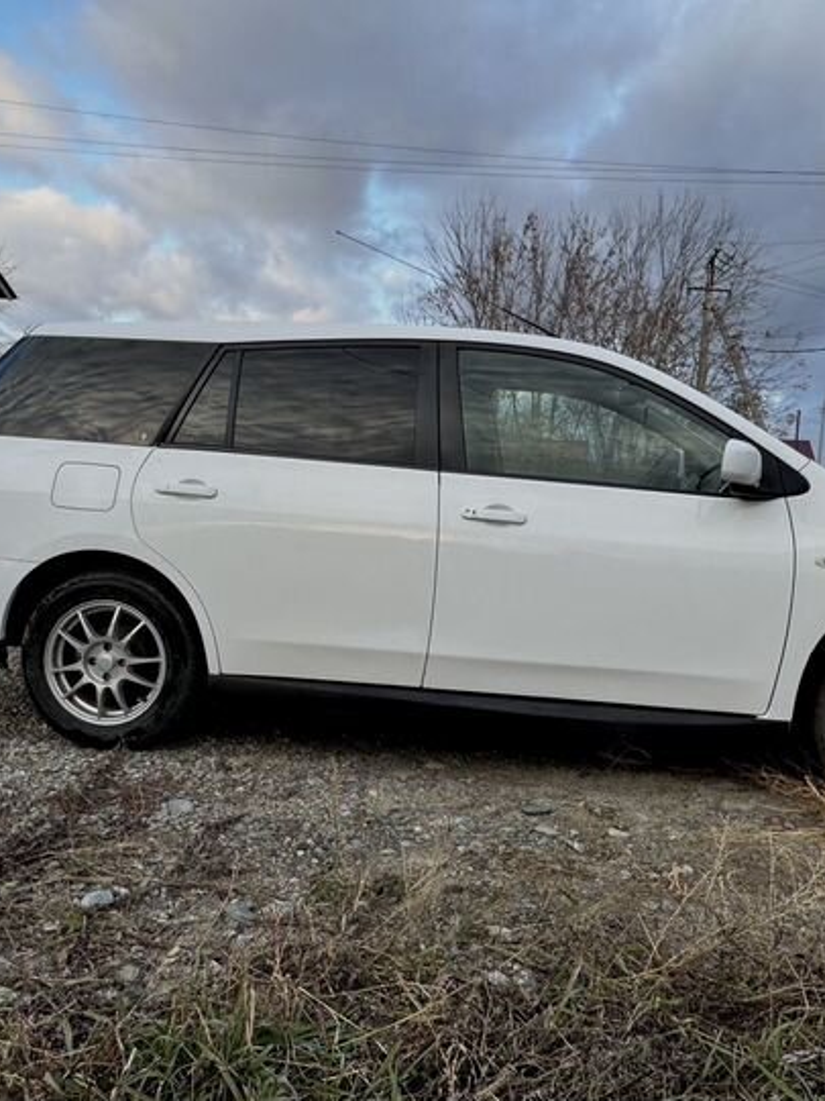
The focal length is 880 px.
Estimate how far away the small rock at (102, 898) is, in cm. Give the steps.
Edges: (77, 904), (128, 893)
Real span ≈ 14.3 cm
Span in pixels = √((128 - 77)² + (904 - 893)²) = 52 px
Depth = focal length · real span / span in pixels = 880 · 14.3 / 52 = 242.0 cm
